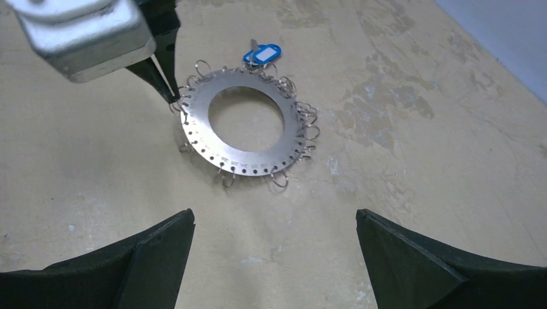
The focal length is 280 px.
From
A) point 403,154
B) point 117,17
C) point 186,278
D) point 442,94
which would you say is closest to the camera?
point 117,17

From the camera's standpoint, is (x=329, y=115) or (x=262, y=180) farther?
(x=329, y=115)

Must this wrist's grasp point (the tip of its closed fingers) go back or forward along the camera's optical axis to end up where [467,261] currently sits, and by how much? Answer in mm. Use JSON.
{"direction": "back", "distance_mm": 75}

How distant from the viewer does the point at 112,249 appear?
0.293 feet

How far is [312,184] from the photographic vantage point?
29.8cm

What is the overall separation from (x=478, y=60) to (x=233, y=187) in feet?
1.411

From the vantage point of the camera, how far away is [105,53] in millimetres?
113

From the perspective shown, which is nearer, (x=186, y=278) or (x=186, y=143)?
(x=186, y=278)

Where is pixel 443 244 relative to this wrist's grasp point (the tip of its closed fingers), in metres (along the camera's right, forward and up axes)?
(0.056, -0.057, -0.002)

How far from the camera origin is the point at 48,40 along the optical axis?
101 mm

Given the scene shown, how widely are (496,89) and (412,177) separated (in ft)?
0.742

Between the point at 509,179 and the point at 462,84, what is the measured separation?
0.151m

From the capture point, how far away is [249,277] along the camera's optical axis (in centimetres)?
24.7

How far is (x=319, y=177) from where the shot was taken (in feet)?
0.993

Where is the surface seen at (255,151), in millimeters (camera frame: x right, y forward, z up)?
(-26, 310, 7)

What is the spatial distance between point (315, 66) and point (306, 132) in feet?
0.366

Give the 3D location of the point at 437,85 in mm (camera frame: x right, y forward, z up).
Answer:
(225, 395, 104)

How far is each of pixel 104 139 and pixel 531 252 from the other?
0.465m

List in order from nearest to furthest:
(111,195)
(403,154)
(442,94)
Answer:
(111,195) → (403,154) → (442,94)

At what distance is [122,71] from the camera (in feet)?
1.123

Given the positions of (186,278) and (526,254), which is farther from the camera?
(526,254)

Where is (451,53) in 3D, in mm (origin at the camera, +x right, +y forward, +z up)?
(271, 434, 164)

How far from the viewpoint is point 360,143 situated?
33.1 centimetres

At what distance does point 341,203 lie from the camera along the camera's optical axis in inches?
11.48

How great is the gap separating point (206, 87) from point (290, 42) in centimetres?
15.4

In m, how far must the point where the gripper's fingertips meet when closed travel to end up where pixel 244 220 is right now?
0.132

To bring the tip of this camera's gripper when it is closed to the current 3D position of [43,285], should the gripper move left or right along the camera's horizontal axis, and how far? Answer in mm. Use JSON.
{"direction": "left", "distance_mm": 43}
